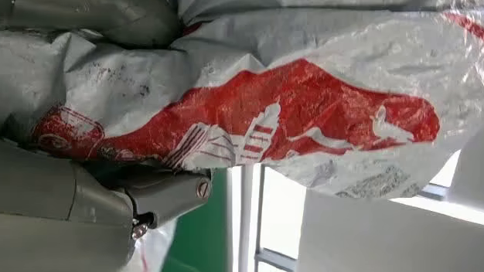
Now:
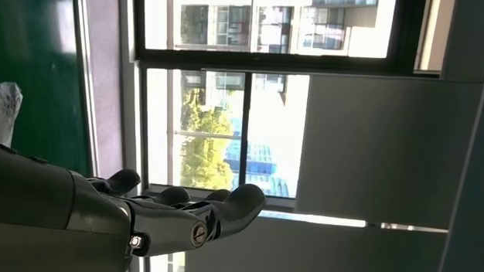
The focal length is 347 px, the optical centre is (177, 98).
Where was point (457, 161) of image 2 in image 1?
out of view
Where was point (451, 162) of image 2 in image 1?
out of view
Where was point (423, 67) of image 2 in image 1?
out of view
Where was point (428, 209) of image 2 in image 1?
out of view
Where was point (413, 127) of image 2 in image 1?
out of view
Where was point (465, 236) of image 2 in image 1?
out of view
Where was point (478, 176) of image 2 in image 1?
out of view
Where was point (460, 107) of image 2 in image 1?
out of view
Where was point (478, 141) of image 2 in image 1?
out of view
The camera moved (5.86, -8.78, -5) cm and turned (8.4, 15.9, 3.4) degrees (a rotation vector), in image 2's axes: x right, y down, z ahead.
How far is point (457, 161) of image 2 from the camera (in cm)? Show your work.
Same point in image 1: out of view, so can't triangulate
Depth ≈ 253.5 cm
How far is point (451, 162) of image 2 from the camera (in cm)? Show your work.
Same point in image 1: out of view, so can't triangulate
Depth ≈ 254.4 cm
